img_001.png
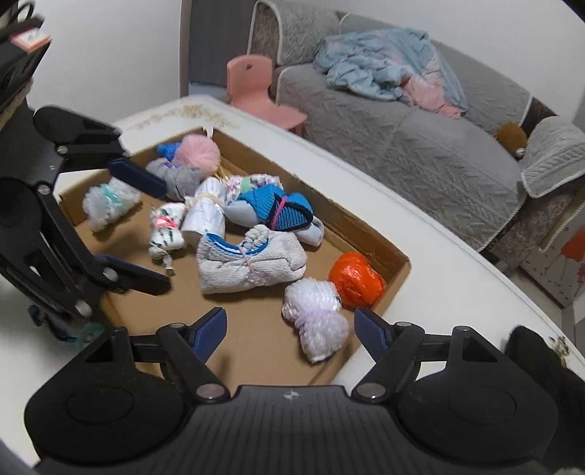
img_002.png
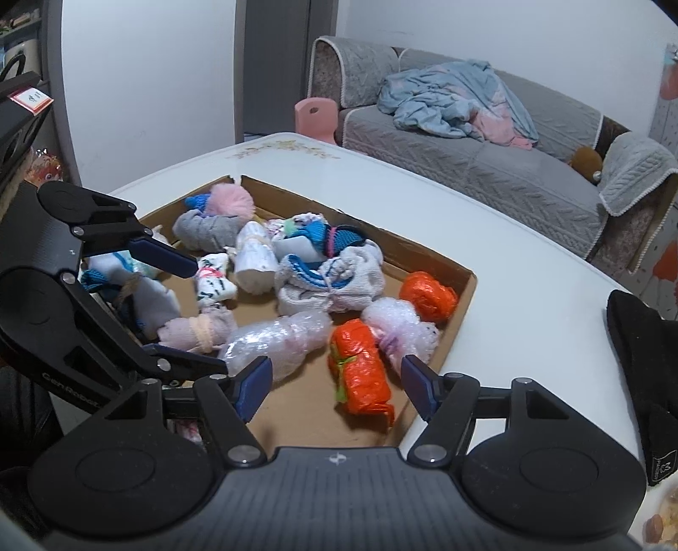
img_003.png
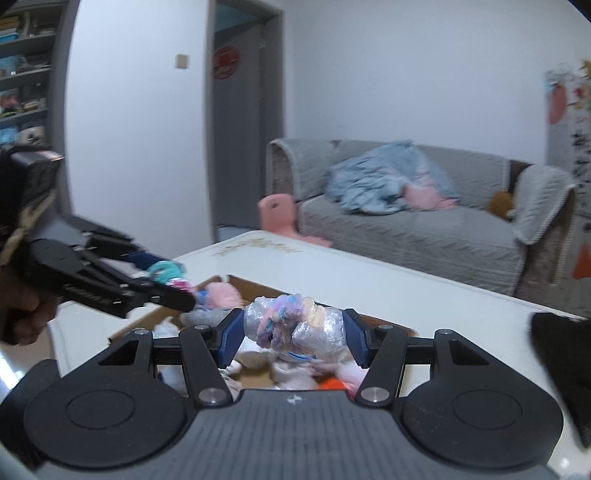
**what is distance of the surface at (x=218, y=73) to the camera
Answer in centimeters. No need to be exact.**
It's roughly 202 cm from the lens.

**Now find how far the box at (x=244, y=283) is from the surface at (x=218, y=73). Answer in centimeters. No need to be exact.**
Just about 236 cm.

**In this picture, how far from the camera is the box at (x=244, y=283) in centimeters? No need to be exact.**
Maybe 43 cm.

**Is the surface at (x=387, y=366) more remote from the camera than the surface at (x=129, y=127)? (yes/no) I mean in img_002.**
No

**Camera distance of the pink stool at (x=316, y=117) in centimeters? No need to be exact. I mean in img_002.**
About 116 cm from the camera.

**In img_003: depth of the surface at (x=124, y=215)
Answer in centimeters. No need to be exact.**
Maybe 121 cm.

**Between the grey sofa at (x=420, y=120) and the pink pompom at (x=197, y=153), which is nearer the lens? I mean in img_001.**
Pretty sure it's the pink pompom.

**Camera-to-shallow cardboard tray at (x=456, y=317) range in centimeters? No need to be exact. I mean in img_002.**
Approximately 23 cm.

